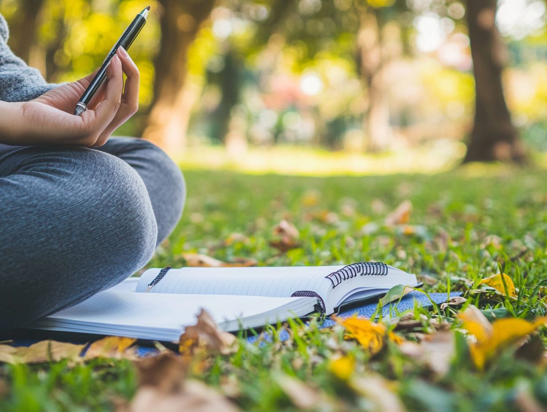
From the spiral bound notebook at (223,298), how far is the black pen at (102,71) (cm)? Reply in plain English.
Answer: The vector from the spiral bound notebook at (223,298) to the black pen at (102,71) has a length of 26.9 cm.
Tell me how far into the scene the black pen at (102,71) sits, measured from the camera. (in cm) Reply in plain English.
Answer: The camera sees the black pen at (102,71) at a depth of 84.1 cm.
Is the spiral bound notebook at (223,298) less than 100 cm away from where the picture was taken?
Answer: yes
